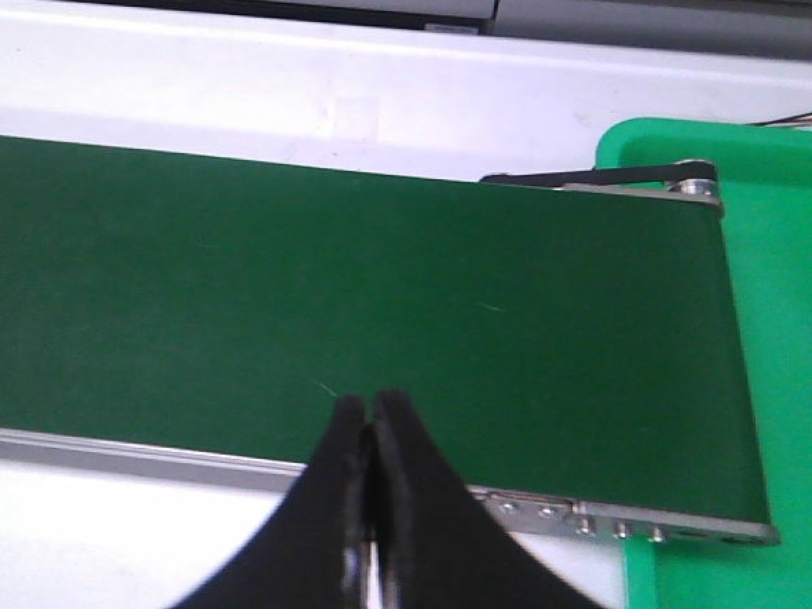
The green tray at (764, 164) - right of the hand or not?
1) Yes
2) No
1) Yes
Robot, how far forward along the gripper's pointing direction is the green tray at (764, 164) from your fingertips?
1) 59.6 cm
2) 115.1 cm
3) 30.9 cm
3) 30.9 cm
